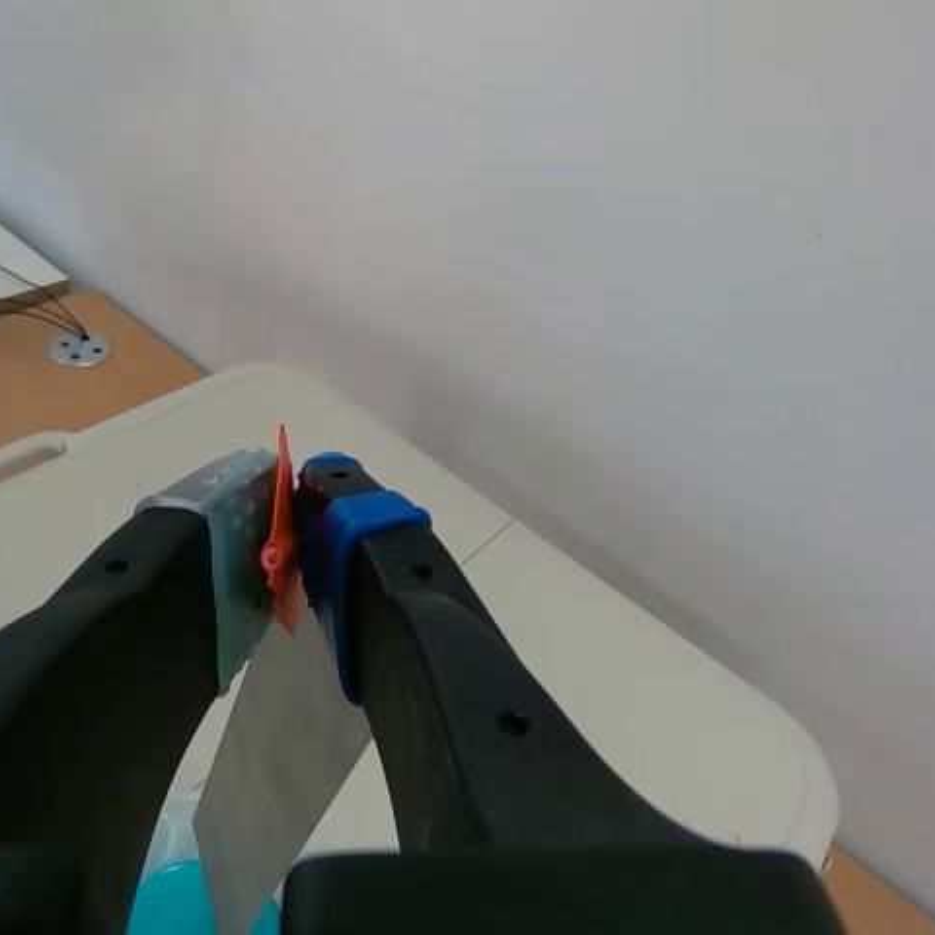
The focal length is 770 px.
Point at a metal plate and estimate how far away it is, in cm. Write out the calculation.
Location: (71, 351)
Edges: (51, 350), (110, 350)
Span in the image = 110 − 51 = 59 px
Real span ≈ 7.3 cm
Distance = focal length × real span / span in the image = 770 × 7.3 / 59 = 95.3 cm
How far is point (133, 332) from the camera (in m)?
1.039
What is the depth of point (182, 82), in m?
0.812
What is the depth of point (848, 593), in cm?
59.4
